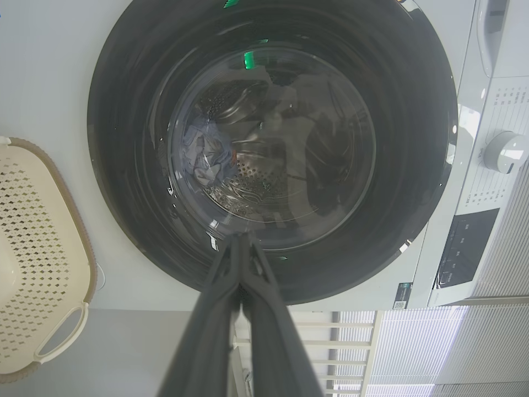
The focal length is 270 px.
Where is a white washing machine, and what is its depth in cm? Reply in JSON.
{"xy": [38, 53], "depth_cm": 34.2}
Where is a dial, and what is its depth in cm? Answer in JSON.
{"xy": [506, 153], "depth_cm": 34.4}
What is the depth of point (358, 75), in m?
0.325
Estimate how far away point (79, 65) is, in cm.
34.6
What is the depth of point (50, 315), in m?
0.429
